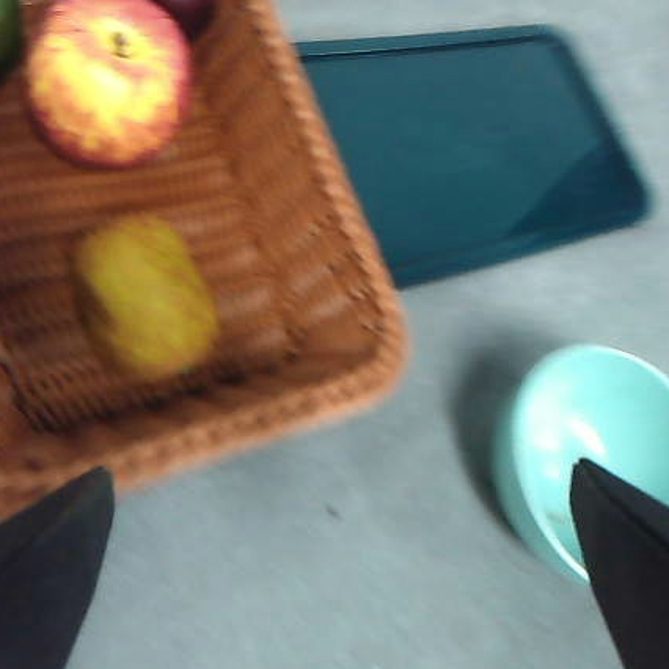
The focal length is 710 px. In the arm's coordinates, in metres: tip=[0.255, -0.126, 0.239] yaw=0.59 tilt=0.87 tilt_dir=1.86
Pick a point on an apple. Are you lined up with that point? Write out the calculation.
Apple: pixel (107, 63)
Spot straight below the gripper: (183, 597)
Gap right in the image ≈ -0.062 m
Gap up in the image ≈ 0.197 m
Image right, in the arm's axes = (cos(yaw), sin(yaw)) = (cos(0.59), sin(0.59)) = (0.831, 0.556)
Image up, in the arm's axes = (-sin(yaw), cos(yaw)) = (-0.556, 0.831)
Move = gap right * image right + gap up * image up = -0.062 * (0.831, 0.556) + 0.197 * (-0.556, 0.831) = (-0.161, 0.129) m
Goal = tip + move = (0.255, -0.126) + (-0.161, 0.129) = (0.094, 0.003) m
Length of the move = sqrt((-0.161)^2 + 0.129^2) = 0.206 m
Lined up (within 0.02 m)? 0.206 >= 0.02, so no
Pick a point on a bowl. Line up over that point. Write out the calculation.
Bowl: pixel (592, 401)
Spot straight below the gripper: (183, 597)
Gap right in the image ≈ 0.218 m
Gap up in the image ≈ 0.108 m
Image right, in the arm's axes = (cos(yaw), sin(yaw)) = (cos(0.59), sin(0.59)) = (0.831, 0.556)
Image up, in the arm's axes = (-sin(yaw), cos(yaw)) = (-0.556, 0.831)
Move = gap right * image right + gap up * image up = 0.218 * (0.831, 0.556) + 0.108 * (-0.556, 0.831) = (0.121, 0.211) m
Goal = tip + move = (0.255, -0.126) + (0.121, 0.211) = (0.376, 0.085) m
Length of the move = sqrt(0.121^2 + 0.211^2) = 0.243 m
Lined up before moving (within 0.02 m)? 0.243 >= 0.02, so no
